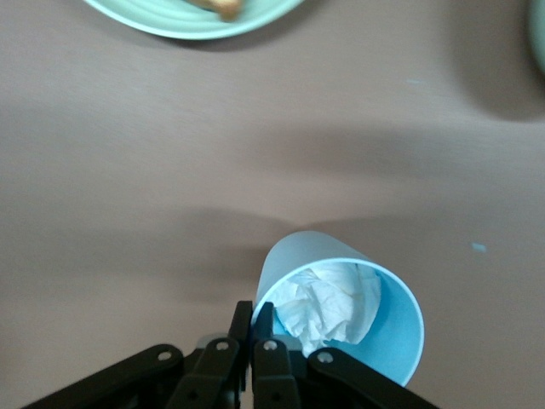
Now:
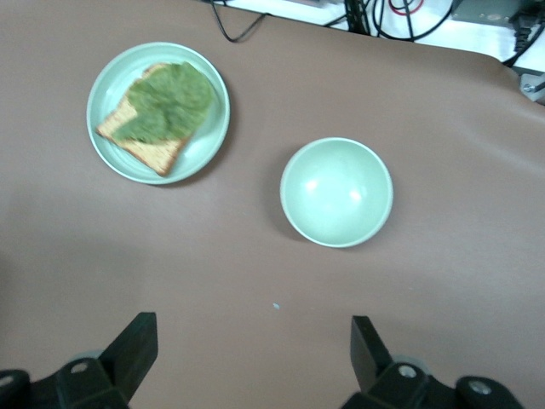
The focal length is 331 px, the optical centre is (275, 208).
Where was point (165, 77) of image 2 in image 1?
out of view
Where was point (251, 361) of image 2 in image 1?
[438, 339]
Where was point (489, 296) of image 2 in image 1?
out of view
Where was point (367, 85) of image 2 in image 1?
out of view
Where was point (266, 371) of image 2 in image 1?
[464, 348]
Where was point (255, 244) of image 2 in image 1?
[436, 142]
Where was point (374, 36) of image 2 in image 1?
out of view
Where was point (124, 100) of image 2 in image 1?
out of view
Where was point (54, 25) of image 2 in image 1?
out of view
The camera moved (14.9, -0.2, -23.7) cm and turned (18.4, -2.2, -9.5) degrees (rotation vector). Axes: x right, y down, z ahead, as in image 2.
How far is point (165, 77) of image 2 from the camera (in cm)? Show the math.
Match in image 1: out of view, so can't triangulate
Depth ≈ 45.3 cm
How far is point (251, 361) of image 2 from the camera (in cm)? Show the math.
Match in image 1: (438, 339)
Lens distortion: small
With the camera's turn undone = (438, 339) rotated by (-18.4, 2.2, 9.5) degrees = (454, 527)
Disparity in x = 454 − 251 = 203 px
Pixels from centre = 454 − 275 = 179 px
Depth = (focal length × move right − pixels from centre × move ahead) / disparity = (331 × 14.9 − 179 × (-23.7)) / 203 = (4931.9 − (-4242.3)) / 203 = 9174.2 / 203 = 45.2 cm
